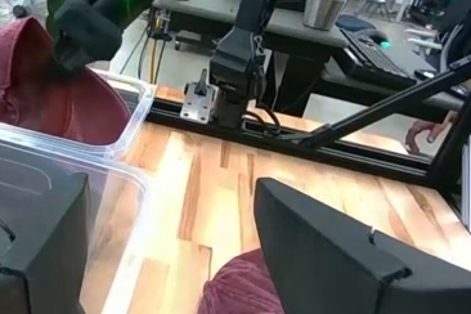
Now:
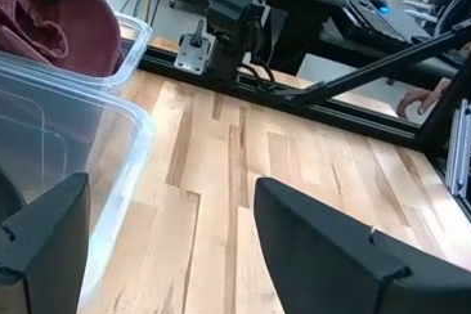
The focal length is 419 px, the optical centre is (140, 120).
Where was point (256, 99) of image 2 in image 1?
[263, 145]
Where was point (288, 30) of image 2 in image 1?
[291, 72]
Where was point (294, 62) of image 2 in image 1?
[298, 103]
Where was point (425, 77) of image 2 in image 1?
[432, 111]
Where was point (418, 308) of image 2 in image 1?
on the gripper
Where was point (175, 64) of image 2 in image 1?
[181, 115]
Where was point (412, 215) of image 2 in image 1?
hidden
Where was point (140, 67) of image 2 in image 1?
[147, 120]
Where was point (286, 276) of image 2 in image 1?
on the gripper
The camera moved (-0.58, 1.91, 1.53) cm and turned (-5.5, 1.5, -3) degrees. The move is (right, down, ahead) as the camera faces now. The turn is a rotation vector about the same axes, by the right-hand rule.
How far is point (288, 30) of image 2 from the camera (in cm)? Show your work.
Same point in image 1: (291, 72)
Lens distortion: small
Without the rotation = (291, 72) rotated by (5.5, -1.5, 3) degrees = (284, 39)
Parallax in y = 39 - 30 = 9 px, too small to triangulate
Estimated depth: about 98.9 cm
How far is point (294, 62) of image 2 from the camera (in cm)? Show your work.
Same point in image 1: (298, 103)
Lens distortion: small
Without the rotation = (298, 103) rotated by (5.5, -1.5, 3) degrees = (288, 71)
Parallax in y = 71 - 62 = 9 px, too small to triangulate
Estimated depth: about 102.4 cm
